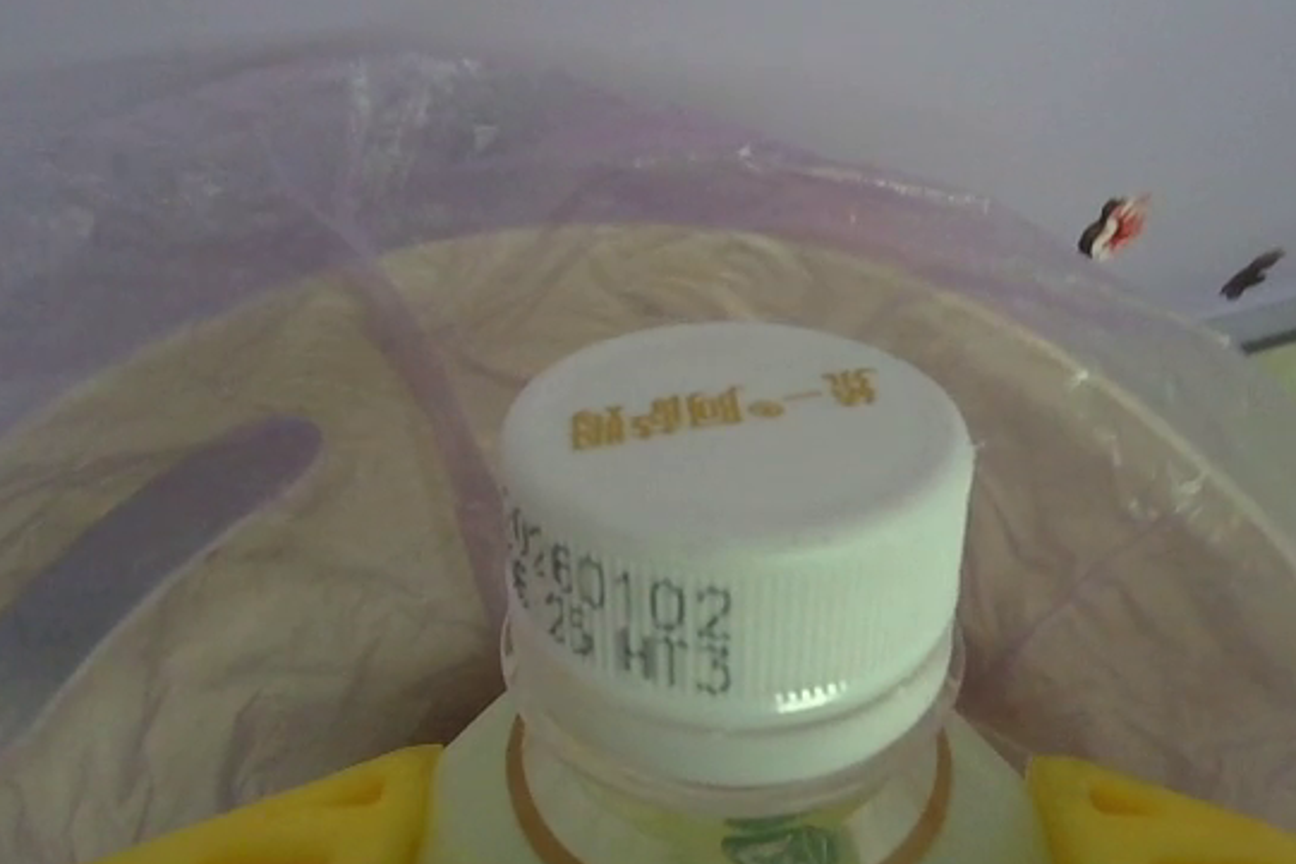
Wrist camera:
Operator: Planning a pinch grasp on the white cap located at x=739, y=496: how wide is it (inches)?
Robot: 1.2 inches.
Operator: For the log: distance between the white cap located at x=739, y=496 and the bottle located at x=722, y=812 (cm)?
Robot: 2.2 centimetres.
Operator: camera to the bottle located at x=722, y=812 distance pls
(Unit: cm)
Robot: 6.3 centimetres.
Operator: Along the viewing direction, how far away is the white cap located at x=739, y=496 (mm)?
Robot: 58 millimetres.
